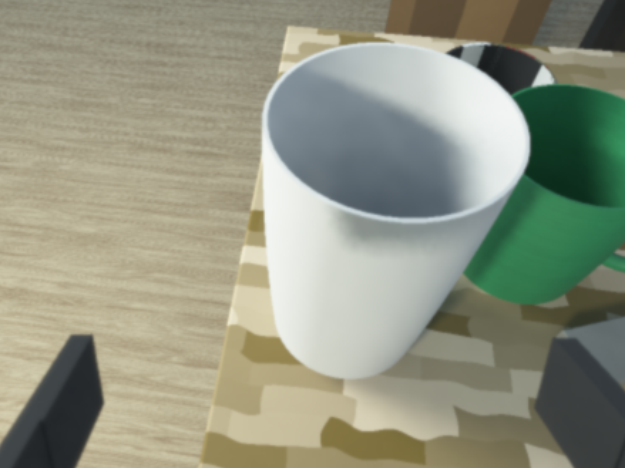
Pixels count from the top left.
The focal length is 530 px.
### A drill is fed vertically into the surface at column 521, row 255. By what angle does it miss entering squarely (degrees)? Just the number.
87

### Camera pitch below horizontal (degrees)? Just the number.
52

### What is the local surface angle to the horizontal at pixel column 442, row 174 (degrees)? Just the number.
88

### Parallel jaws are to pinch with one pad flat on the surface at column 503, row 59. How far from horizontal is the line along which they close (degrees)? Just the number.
1

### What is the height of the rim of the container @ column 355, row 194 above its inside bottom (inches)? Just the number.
6.0

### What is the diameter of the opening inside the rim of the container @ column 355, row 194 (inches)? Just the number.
4.0

